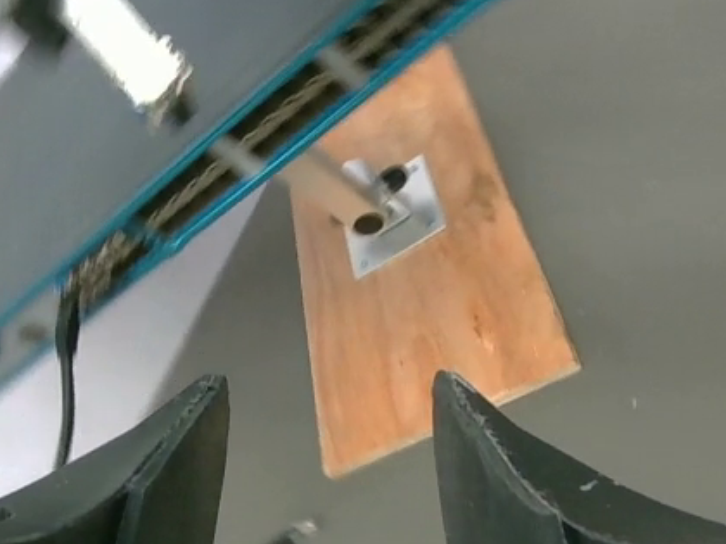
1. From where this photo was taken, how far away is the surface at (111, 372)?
731 millimetres.
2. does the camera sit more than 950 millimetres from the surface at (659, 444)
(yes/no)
No.
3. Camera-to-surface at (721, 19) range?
549 millimetres.
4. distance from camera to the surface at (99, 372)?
721 millimetres.
